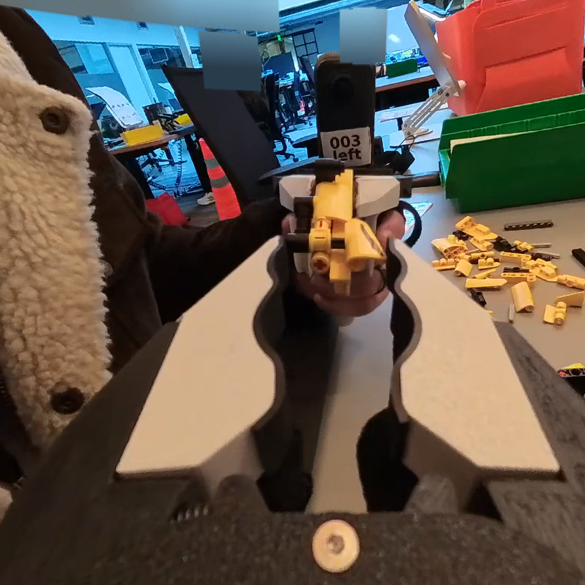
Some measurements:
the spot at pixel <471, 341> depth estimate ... 8.3 centimeters
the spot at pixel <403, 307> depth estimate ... 9.8 centimeters
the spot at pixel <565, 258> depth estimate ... 36.8 centimeters
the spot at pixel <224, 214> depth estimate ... 246.1 centimeters
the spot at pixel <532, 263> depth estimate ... 36.5 centimeters
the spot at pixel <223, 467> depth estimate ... 6.8 centimeters
